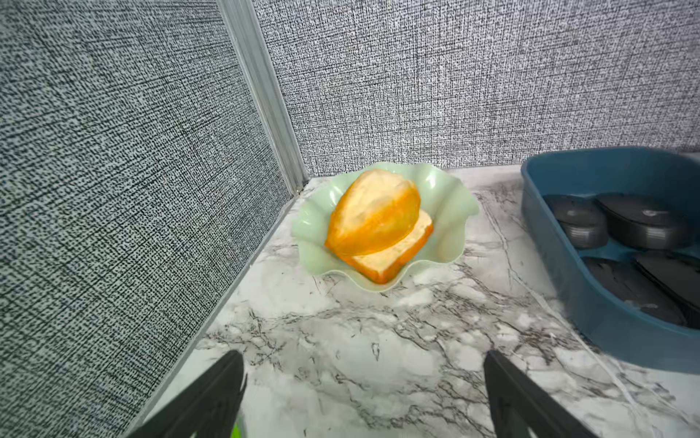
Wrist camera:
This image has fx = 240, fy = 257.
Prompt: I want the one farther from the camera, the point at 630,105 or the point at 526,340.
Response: The point at 630,105

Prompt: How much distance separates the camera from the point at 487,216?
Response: 13.5 inches

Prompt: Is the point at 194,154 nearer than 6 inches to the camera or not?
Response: Nope

